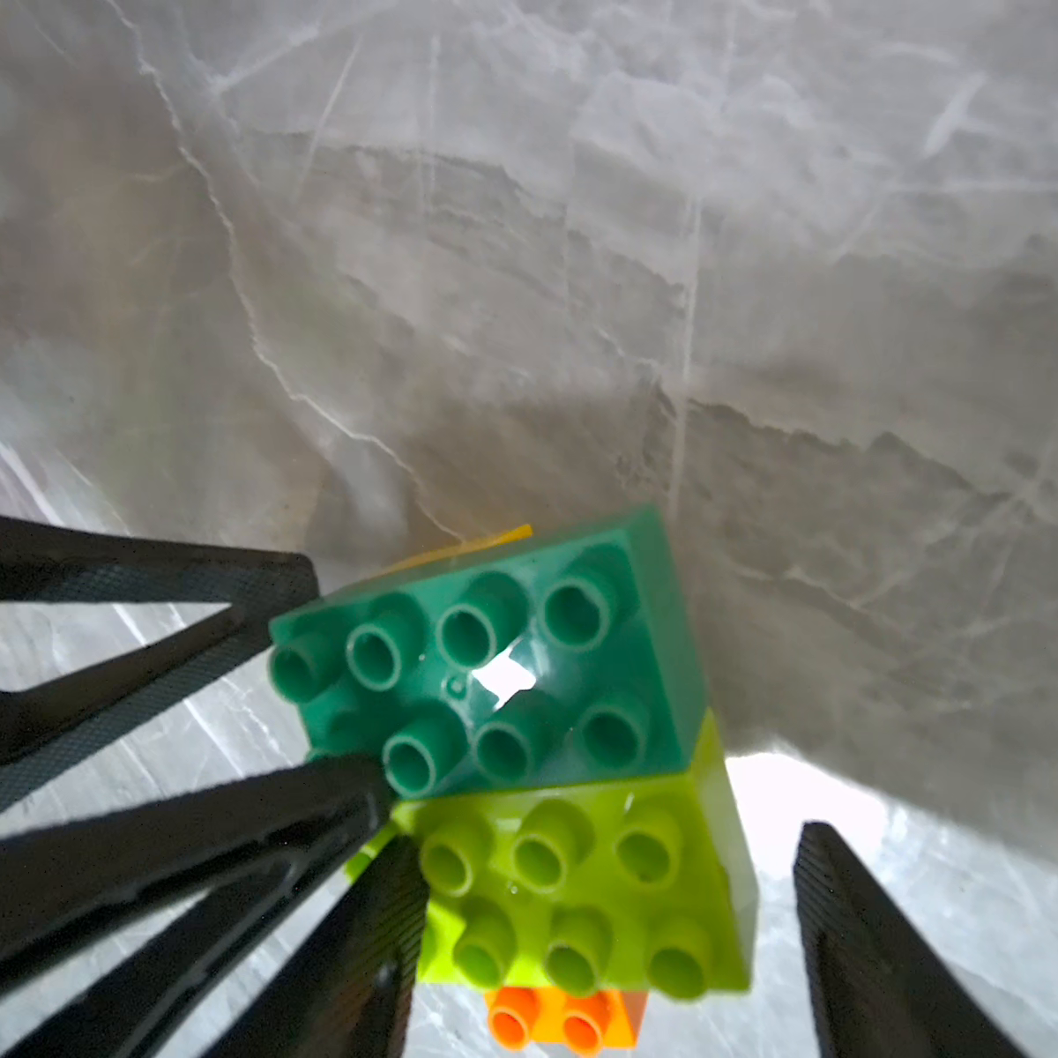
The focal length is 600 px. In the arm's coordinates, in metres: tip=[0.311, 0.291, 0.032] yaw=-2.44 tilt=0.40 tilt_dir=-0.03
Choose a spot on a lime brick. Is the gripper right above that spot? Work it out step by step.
Lime brick: at (577, 889)
Spot straight below the gripper: (598, 865)
Offset right in the image ≈ 0.000 m
Offset up in the image ≈ 0.003 m
Image right, in the arm's axes = (cos(yaw), sin(yaw)) = (cos(-2.44), sin(-2.44)) = (-0.764, -0.645)
Image up, in the arm's axes = (-sin(yaw), cos(yaw)) = (0.645, -0.764)
Move = offset right × image right + offset up × image up = 0.000 × (-0.764, -0.645) + 0.003 × (0.645, -0.764) = (0.002, -0.002) m
Goal = tip + move = (0.311, 0.291) + (0.002, -0.002) = (0.313, 0.289) m
Distance to move = √(0.002² + (-0.002)²) = 0.003 m
Lined up (within 0.02 m)? 0.003 < 0.02, so yes
